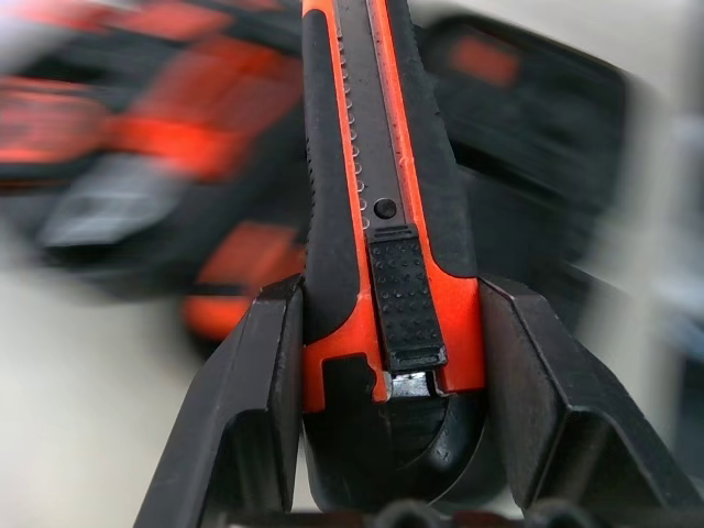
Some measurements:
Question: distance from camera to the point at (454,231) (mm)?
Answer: approximately 100 millimetres

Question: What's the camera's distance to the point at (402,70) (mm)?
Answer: approximately 122 millimetres

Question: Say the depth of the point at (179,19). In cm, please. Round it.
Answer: approximately 23 centimetres

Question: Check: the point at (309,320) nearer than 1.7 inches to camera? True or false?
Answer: false

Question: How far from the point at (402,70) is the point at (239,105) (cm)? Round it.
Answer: approximately 11 centimetres

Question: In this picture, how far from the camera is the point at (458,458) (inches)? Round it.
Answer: approximately 3 inches

